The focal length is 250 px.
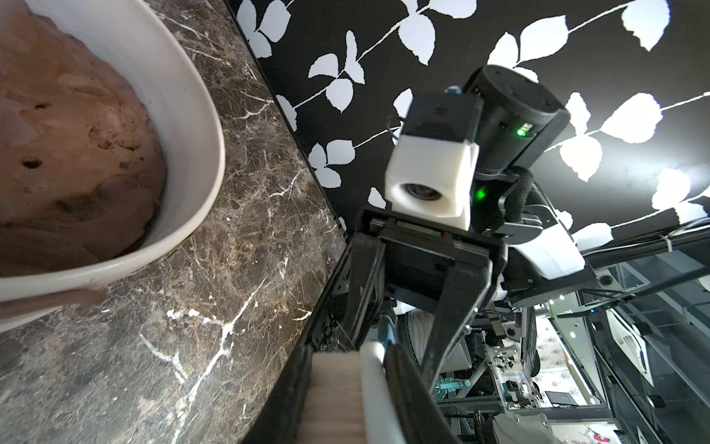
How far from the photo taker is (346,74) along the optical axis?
26.35 inches

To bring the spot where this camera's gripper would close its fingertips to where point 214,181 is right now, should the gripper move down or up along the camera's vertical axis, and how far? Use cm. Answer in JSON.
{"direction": "up", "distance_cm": 7.3}

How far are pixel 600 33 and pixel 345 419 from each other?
0.797m

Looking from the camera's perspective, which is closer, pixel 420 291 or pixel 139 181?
pixel 420 291

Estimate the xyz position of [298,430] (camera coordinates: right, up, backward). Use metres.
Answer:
(-0.013, -0.051, -0.063)

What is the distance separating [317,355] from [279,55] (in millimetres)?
785

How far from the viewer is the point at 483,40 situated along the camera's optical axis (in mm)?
569

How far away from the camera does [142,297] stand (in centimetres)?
26.5

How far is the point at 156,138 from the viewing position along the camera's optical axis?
222 mm

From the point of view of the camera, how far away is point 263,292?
40.7cm

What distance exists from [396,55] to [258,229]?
1.707ft

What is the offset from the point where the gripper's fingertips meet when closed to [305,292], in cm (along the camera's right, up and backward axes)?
(-8.7, -9.3, -40.1)

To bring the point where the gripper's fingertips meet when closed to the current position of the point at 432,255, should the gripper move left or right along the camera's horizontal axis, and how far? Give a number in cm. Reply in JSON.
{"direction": "right", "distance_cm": 5.2}

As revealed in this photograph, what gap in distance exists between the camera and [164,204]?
0.214m

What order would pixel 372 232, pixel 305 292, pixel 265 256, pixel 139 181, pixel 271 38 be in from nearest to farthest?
pixel 372 232 < pixel 139 181 < pixel 265 256 < pixel 305 292 < pixel 271 38

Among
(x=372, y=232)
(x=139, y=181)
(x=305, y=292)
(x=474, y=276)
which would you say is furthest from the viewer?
(x=305, y=292)

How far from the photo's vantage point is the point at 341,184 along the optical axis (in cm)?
78.9

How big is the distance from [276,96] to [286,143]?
0.684 feet

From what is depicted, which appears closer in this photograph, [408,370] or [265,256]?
[408,370]

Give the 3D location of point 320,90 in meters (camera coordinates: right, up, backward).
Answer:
(-0.080, 0.328, -0.701)

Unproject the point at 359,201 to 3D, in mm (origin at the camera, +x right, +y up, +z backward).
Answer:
(35, 40, -794)

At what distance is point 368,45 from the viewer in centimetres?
63.3

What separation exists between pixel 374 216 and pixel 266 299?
304mm

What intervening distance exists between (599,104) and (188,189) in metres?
0.805

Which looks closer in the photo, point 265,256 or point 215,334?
point 215,334

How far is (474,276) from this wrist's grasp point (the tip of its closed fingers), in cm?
8.6

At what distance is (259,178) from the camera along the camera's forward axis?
1.606 ft
